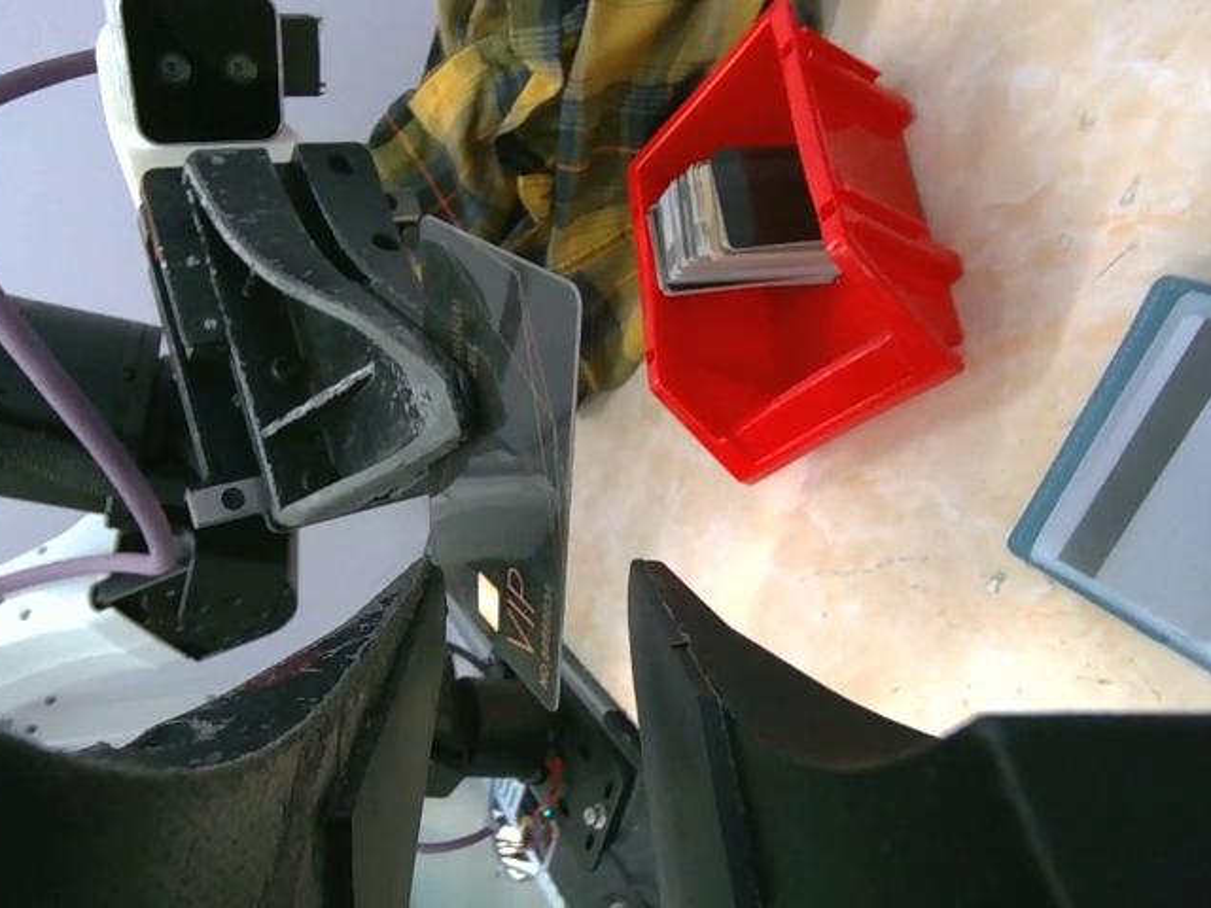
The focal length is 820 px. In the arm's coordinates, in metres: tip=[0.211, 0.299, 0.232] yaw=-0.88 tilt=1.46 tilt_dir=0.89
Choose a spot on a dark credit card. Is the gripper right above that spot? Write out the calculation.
Dark credit card: pixel (504, 307)
Spot straight below the gripper: (540, 572)
Error right in the image ≈ 0.023 m, after correcting for the viewing angle (in raw pixels, the point is left of the landing spot)
Error up in the image ≈ 0.037 m
Image right, in the arm's axes = (cos(yaw), sin(yaw)) = (cos(-0.88), sin(-0.88)) = (0.637, -0.771)
Image up, in the arm's axes = (-sin(yaw), cos(yaw)) = (0.771, 0.637)
Move = error right × image right + error up × image up = 0.023 × (0.637, -0.771) + 0.037 × (0.771, 0.637) = (0.043, 0.006) m
Target = tip + move = (0.211, 0.299) + (0.043, 0.006) = (0.254, 0.305) m
Distance to move = √(0.043² + 0.006²) = 0.043 m
Lined up (within 0.02 m)? 0.043 ≥ 0.02, so no
